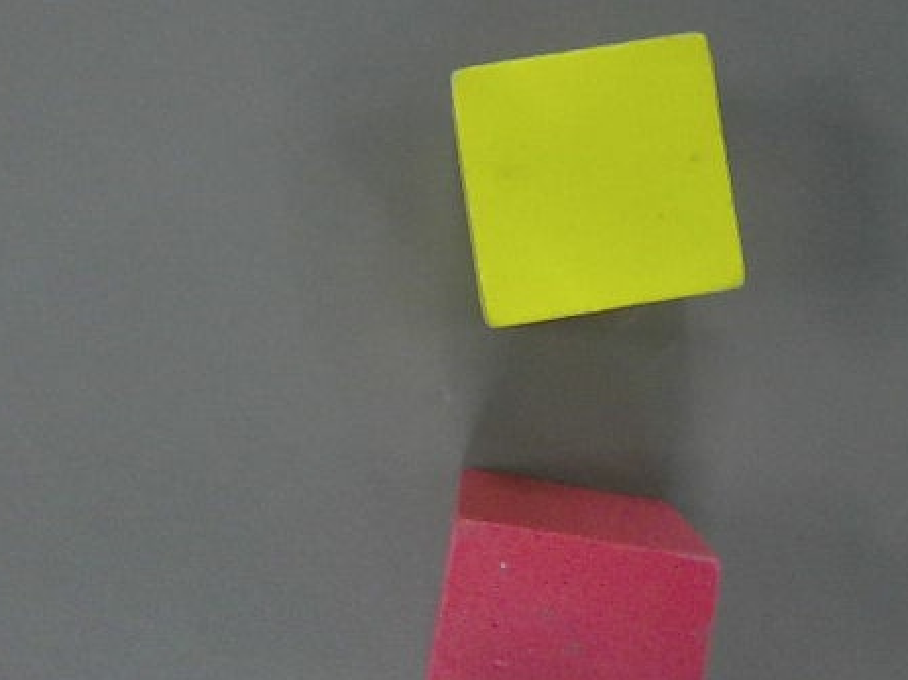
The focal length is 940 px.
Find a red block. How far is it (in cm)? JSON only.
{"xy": [577, 605], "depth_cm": 17.7}
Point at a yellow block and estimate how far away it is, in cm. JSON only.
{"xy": [591, 147], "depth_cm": 17.6}
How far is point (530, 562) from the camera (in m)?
0.177
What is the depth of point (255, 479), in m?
0.224
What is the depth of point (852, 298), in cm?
22.9
